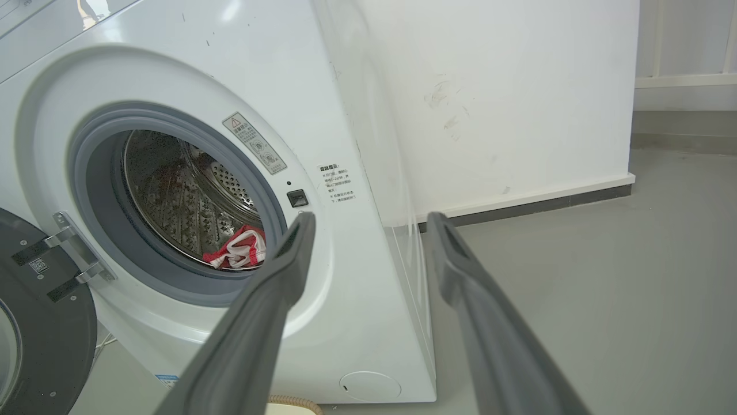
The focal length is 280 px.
[request] The point at (566,253) — depth, in cm? Digits only.
[reply] 78.7
[request] Find the real distance, not the image one, between the point at (566,253) and the point at (356,269). (Unit: cm) Digits only.
[reply] 70.2
[request] Are the camera and the point at (58,80) separated by more than 20 cm?
[reply] yes
[request] What depth would a depth sensor at the camera report for the point at (301,143), in cm? Digits only.
[reply] 30.9
[request] whats closer to the camera the point at (285,62) or the point at (356,269)
[reply] point at (285,62)
[request] Need depth of the point at (271,46) from the camera. (Unit: cm) Digits only.
[reply] 26.8
[request] From where this photo was taken, how far away is the point at (261,345), in cm? Digits only.
[reply] 6.6
